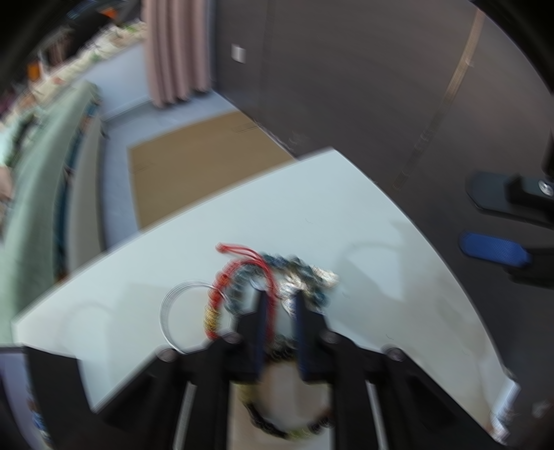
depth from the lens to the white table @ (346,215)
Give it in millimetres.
177 millimeters
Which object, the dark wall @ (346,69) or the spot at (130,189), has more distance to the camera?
the spot at (130,189)
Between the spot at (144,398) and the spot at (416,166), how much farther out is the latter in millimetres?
401 millimeters
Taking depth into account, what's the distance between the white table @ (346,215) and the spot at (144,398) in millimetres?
183 millimeters
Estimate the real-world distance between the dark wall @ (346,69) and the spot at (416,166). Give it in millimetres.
344 millimeters
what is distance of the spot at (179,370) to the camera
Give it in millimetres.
62 millimeters
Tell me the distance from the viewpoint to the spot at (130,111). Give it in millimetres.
1001 millimeters
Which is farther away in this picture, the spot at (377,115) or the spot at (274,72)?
the spot at (274,72)
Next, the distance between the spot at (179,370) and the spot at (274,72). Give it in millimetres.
978 millimeters
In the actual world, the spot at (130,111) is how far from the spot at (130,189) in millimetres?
824 millimeters
